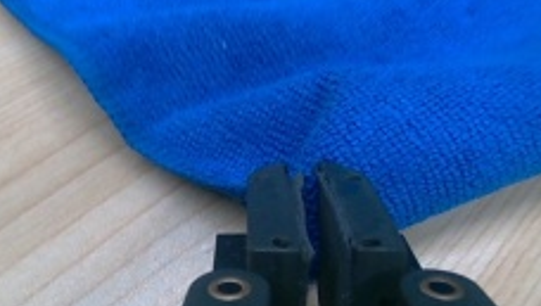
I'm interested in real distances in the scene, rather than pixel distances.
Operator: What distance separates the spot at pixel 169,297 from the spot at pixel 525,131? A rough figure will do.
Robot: Approximately 9 centimeters
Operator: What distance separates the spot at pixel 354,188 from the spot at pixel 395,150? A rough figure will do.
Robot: Approximately 2 centimeters
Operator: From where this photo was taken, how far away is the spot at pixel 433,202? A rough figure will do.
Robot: Approximately 11 centimeters
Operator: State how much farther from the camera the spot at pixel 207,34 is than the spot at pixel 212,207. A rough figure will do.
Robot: Approximately 2 centimeters
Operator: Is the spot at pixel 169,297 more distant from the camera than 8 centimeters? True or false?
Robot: True
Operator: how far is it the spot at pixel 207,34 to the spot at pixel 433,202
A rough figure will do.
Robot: Approximately 7 centimeters
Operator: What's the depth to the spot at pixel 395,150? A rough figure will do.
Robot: Approximately 11 centimeters
